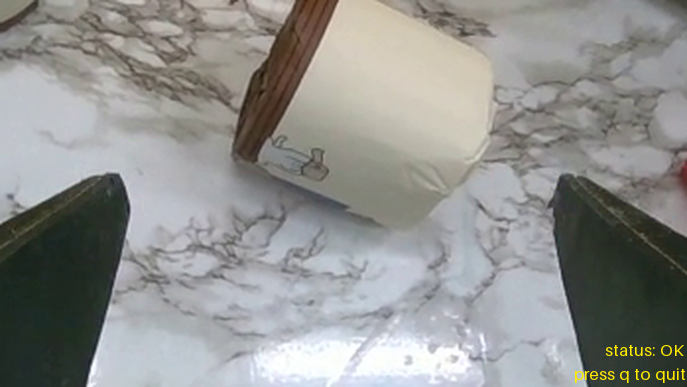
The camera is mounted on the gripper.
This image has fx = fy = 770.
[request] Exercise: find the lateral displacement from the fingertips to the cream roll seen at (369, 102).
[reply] The off-center distance of the cream roll seen at (369, 102) from the gripper centerline is 0.6 centimeters to the right.
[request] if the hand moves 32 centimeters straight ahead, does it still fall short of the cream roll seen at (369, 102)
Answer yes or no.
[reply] no
